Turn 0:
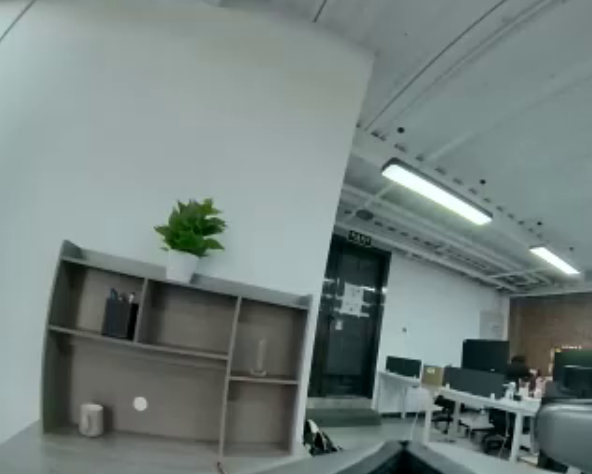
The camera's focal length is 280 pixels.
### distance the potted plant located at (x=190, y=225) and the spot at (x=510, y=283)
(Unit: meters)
about 5.52 metres

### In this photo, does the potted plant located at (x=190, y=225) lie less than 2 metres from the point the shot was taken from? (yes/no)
yes

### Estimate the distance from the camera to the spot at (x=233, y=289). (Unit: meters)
about 1.09 metres

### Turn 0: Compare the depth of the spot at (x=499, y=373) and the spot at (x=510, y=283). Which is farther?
the spot at (x=510, y=283)

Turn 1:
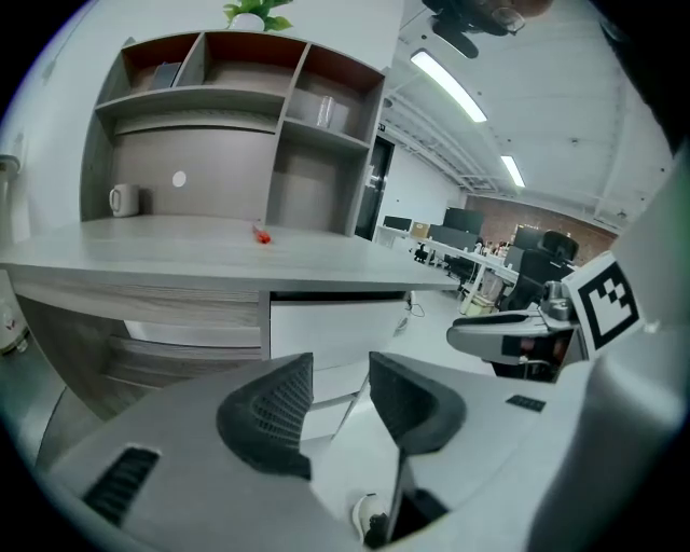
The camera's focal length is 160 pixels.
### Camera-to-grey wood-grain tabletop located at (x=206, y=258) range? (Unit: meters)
about 0.12 metres

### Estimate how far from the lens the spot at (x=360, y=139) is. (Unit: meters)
about 0.43 metres

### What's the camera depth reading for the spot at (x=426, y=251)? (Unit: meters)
about 3.23 metres

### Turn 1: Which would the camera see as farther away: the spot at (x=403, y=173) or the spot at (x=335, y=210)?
the spot at (x=403, y=173)

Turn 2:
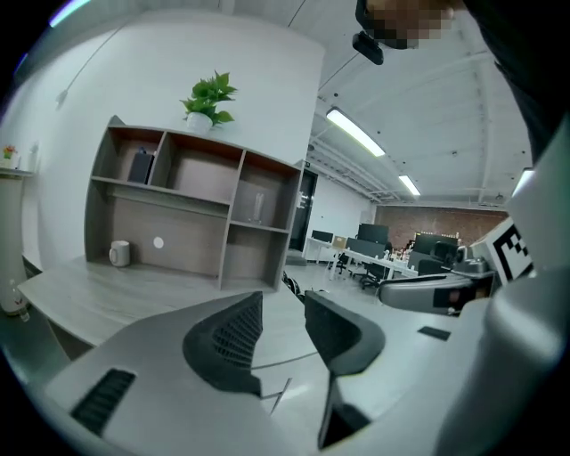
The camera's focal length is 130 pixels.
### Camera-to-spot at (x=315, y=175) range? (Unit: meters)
about 3.67 metres

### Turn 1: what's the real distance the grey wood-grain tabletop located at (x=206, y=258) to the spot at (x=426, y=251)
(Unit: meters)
about 3.66 metres

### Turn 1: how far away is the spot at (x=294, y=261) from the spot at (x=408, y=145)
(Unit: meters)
about 3.96 metres

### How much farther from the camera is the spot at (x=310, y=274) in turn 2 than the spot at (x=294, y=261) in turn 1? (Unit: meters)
2.73 metres

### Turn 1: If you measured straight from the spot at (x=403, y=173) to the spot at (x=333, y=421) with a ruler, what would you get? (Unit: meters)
about 4.14 metres

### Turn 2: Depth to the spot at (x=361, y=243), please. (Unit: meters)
about 2.22 metres

